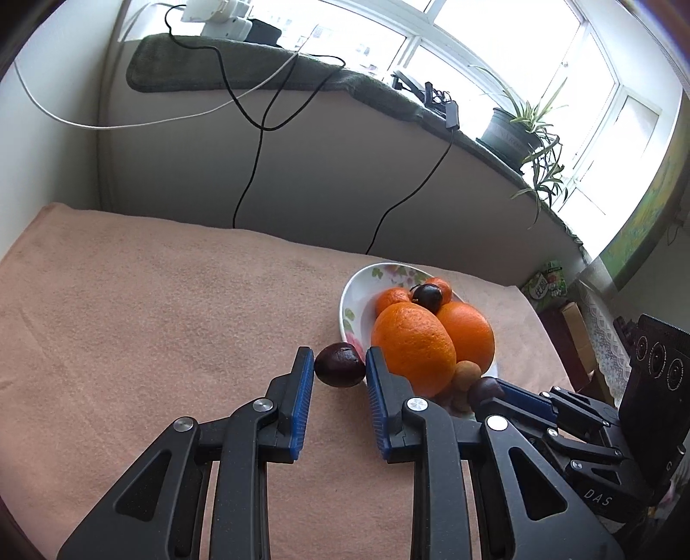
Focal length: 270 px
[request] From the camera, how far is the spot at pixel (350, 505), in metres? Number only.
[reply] 0.129
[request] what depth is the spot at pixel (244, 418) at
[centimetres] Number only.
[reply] 7.1
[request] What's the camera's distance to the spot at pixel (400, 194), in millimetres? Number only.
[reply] 423
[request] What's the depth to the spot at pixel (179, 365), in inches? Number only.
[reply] 6.0
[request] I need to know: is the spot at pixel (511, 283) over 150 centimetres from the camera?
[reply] No
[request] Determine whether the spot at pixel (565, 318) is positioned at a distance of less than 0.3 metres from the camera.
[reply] No
